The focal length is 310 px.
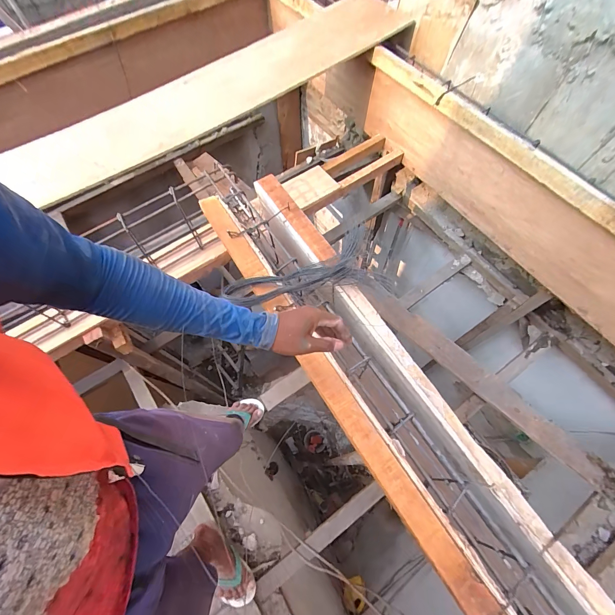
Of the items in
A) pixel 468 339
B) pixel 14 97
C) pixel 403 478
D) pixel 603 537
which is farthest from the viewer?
pixel 468 339

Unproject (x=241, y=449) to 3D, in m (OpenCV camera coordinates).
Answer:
(-0.257, 0.558, 1.235)

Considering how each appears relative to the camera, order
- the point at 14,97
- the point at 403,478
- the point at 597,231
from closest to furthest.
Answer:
the point at 403,478, the point at 597,231, the point at 14,97

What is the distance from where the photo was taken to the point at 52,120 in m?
1.331

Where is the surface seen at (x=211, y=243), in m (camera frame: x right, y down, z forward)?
(-0.341, -0.226, 1.116)

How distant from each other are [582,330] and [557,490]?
3.952ft

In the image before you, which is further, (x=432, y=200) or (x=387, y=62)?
(x=432, y=200)

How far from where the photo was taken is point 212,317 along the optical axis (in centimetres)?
44.3

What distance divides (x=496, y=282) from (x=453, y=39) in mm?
984

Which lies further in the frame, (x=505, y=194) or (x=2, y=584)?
(x=505, y=194)

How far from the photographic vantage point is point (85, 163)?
3.362 feet

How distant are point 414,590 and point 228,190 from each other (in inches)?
90.56

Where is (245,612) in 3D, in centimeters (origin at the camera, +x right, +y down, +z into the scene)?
(-19.7, 97.5, 100.7)

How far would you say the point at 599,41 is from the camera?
0.849 meters

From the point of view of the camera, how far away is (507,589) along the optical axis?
0.556m

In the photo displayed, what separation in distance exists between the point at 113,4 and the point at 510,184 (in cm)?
173.7

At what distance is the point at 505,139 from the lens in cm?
99.6

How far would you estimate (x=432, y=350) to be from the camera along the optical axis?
135.4cm

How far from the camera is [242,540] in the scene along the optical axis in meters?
1.115

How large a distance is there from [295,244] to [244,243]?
137 mm

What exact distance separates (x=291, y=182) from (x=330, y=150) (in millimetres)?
710

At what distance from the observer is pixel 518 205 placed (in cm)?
108.8

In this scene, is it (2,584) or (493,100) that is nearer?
(2,584)
